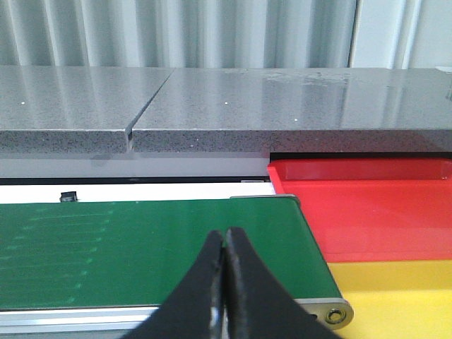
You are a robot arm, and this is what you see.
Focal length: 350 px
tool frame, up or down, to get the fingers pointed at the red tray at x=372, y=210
Down
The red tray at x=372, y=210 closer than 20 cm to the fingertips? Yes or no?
No
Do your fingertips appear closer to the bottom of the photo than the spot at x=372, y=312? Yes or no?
No
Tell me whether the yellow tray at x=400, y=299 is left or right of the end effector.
Right
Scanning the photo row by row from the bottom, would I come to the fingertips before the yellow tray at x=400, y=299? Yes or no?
No
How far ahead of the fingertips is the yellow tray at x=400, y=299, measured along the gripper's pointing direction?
0.177 m
